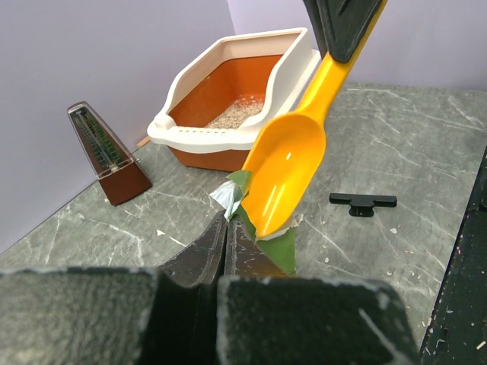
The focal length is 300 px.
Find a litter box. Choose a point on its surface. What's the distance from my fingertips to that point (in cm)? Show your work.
Where the fingertips would meet: at (230, 219), depth ≈ 14.9 cm
Litter box: at (254, 71), depth ≈ 79.3 cm
Forward = object depth - fingertip depth = 79.3 - 14.9 = 64.4 cm
Right of the fingertips ≈ 3.8 cm
Down from the fingertips ≈ -31.8 cm
Straight-line distance = sqrt(forward^2 + right^2 + down^2) = sqrt(64.4^2 + 3.8^2 + (-31.8)^2) = 71.9 cm
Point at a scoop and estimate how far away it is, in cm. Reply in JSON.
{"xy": [283, 161], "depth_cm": 26.0}
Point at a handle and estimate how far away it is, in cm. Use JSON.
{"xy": [316, 100], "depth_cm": 23.9}
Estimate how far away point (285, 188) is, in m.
0.261
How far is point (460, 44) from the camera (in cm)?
62.0
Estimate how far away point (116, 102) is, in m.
0.735
